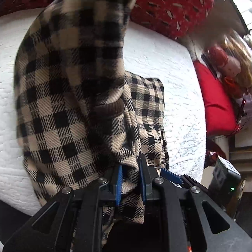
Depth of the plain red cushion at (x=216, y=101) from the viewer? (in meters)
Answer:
I'd say 0.47 meters.
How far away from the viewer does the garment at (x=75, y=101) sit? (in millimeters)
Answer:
The camera is 120 millimeters from the garment at (x=75, y=101).
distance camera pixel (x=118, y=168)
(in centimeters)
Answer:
Roughly 10 centimeters from the viewpoint.
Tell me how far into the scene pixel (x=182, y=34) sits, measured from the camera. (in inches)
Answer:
Roughly 15 inches.
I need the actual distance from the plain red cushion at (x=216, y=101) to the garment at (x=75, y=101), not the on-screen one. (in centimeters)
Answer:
My estimate is 63 centimeters.
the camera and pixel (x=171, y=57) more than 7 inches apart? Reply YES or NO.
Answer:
YES
